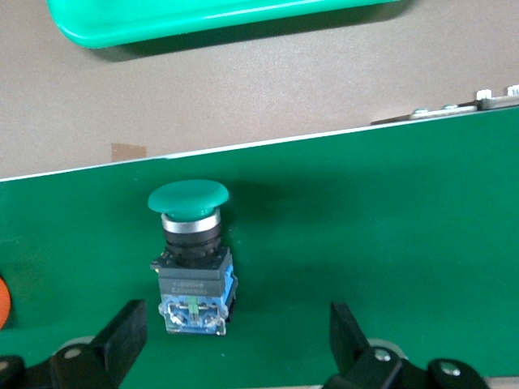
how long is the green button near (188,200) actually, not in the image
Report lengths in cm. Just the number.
4.0

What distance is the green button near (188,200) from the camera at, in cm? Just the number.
15.4

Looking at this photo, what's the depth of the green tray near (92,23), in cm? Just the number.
21.8

